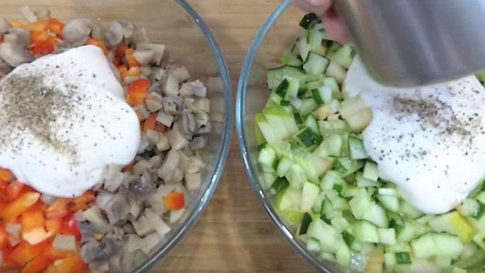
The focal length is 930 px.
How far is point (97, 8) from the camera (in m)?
0.662
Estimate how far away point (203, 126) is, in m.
0.596
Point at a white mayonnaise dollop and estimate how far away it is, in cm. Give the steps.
Location: (429, 137)
Edge pixels: (345, 82), (483, 173)
Span in the image = sqrt((483 - 345)**2 + (173 - 82)**2) = 165 px
True span ~ 9.8 cm
Distance = focal length * true span / span in the image = 930 * 9.8 / 165 = 55.2 cm
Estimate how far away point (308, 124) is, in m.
0.570
